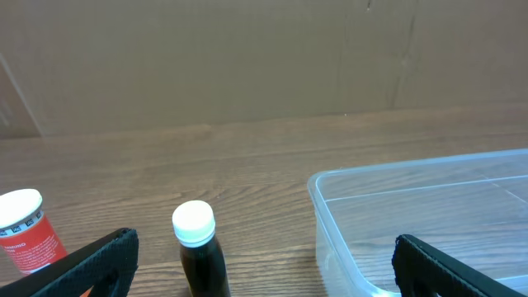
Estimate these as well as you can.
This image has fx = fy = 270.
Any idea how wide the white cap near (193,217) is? 28 mm, roughly.
